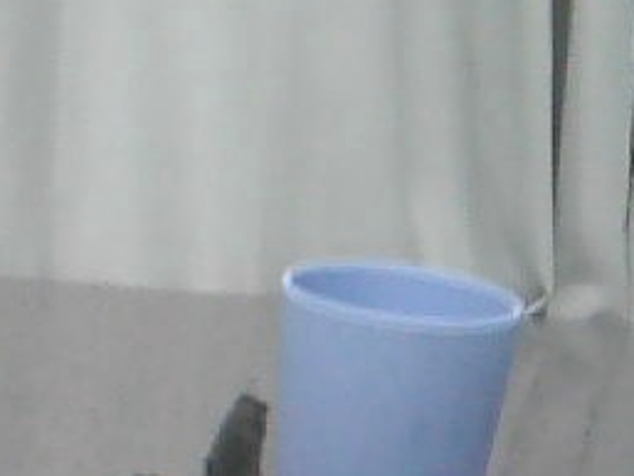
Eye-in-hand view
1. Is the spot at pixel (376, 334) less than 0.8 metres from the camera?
Yes
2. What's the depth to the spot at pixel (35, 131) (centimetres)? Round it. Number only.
77
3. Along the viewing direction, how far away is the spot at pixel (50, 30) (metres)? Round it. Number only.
0.76
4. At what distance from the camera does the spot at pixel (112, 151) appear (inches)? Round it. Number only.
31
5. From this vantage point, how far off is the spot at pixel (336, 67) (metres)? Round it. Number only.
0.79
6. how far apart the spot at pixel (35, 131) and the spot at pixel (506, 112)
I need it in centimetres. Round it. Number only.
30
